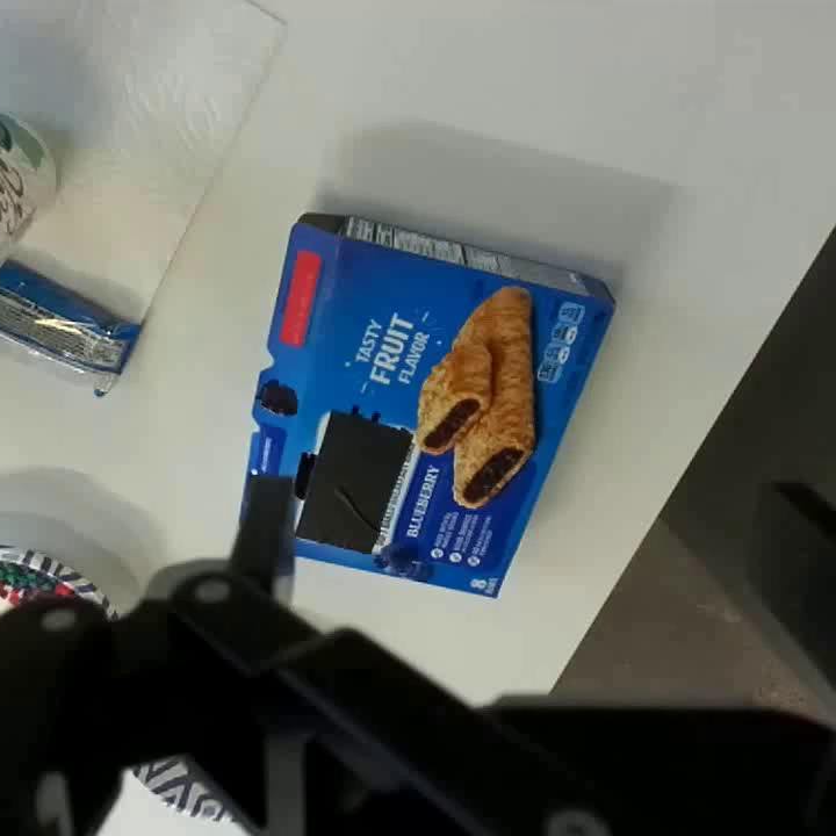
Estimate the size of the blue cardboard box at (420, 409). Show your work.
Physical size ≈ 16.5 cm
Endpoints: (264, 370), (560, 444)
Apparent size = √((560 − 264)² + (444 − 370)²) = 305 px
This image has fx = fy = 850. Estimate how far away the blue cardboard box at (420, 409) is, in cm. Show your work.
Distance = focal length × physical size ÷ apparent size = 850 × 16.5 ÷ 305 = 46.0 cm
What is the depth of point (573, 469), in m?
0.52
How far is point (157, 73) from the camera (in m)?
0.41
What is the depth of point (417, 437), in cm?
46.1
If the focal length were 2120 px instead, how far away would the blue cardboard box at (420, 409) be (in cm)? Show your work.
Distance = focal length × physical size ÷ apparent size = 2120 × 16.5 ÷ 305 = 114.7 cm
